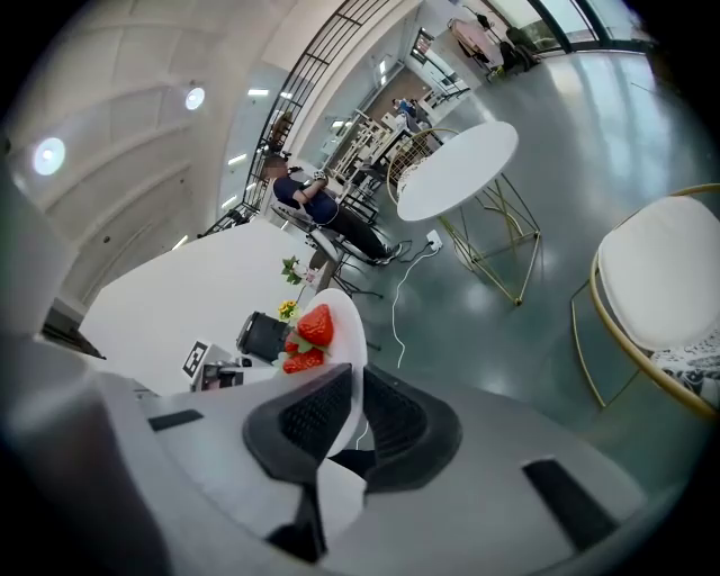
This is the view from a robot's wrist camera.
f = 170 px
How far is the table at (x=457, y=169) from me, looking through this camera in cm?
Roughly 44 cm
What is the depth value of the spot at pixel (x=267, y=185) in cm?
Roughly 482 cm
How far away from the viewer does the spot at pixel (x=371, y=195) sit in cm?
Roughly 400 cm
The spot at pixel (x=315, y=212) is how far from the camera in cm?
Roughly 148 cm
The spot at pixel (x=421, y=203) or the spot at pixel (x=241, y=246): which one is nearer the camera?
The spot at pixel (x=421, y=203)
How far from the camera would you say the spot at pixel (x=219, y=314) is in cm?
Roughly 209 cm
